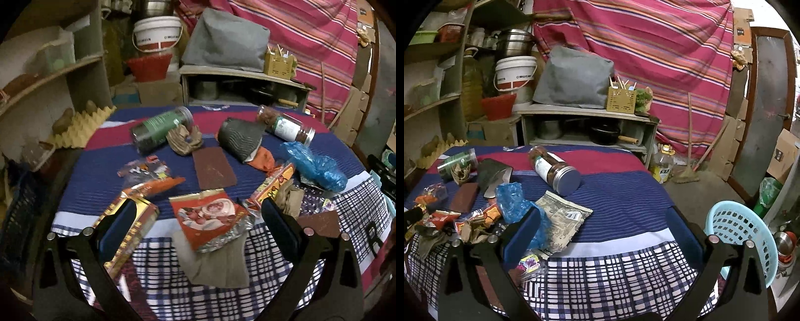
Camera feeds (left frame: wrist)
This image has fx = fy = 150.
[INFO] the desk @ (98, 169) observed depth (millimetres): 249
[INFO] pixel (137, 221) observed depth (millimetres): 163
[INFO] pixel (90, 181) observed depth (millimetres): 226
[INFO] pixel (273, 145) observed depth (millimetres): 306
